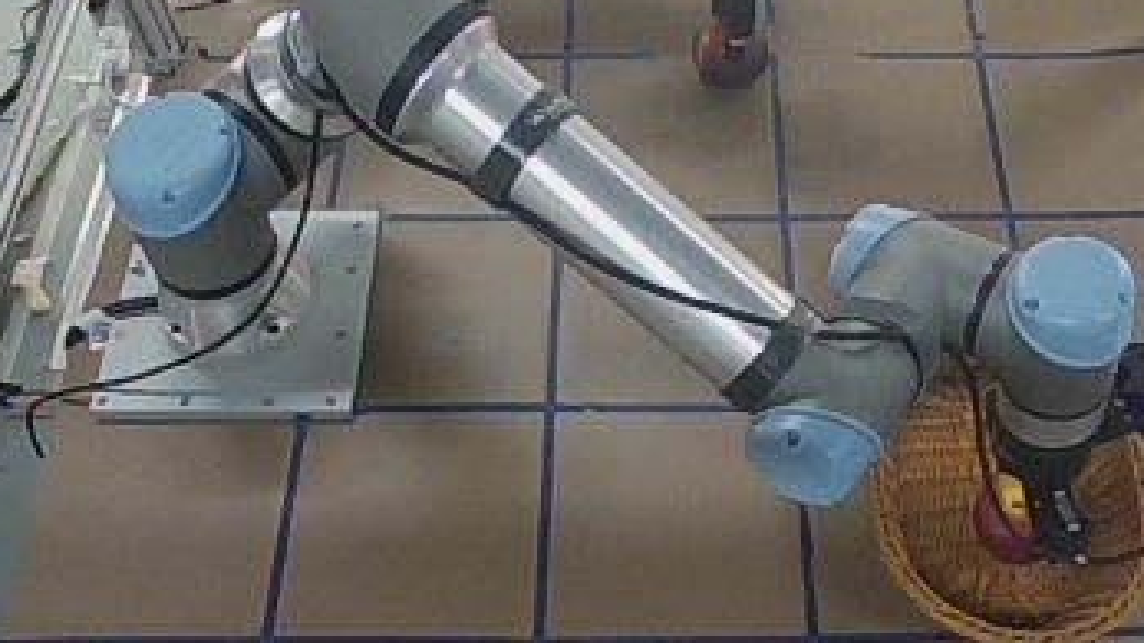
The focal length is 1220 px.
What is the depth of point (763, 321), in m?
0.732
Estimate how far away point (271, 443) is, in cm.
116.2
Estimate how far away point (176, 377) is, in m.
1.183
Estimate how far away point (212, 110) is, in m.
1.043
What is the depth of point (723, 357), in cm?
73.9
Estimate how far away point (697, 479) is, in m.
1.144
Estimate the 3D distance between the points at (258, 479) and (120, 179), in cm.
29.2
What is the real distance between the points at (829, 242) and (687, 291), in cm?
58.7
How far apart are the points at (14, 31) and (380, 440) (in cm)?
180.3
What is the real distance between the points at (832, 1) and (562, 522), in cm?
76.3
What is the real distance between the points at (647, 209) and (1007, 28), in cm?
90.7
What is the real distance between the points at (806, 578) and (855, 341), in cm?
38.4
